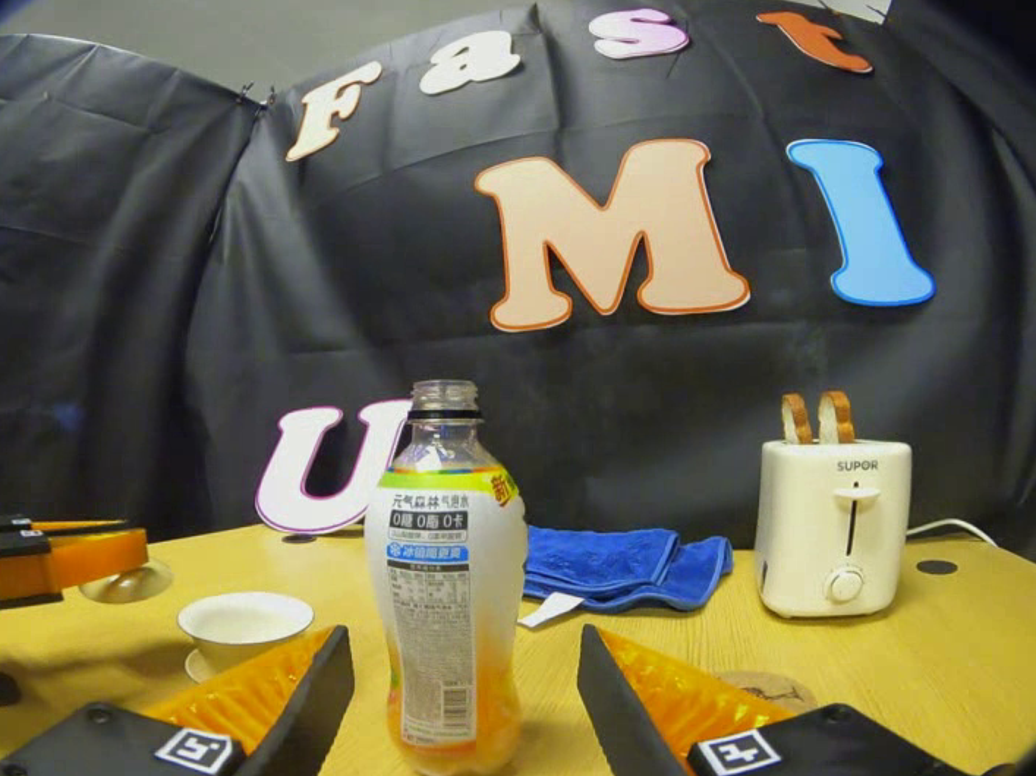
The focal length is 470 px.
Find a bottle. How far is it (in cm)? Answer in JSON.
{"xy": [447, 527], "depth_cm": 14.6}
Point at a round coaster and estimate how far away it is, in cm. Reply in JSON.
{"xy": [765, 685], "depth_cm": 22.0}
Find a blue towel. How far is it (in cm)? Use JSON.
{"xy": [693, 568], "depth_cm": 47.3}
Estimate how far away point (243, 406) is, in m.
0.94
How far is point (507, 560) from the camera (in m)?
0.16
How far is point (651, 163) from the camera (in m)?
0.58
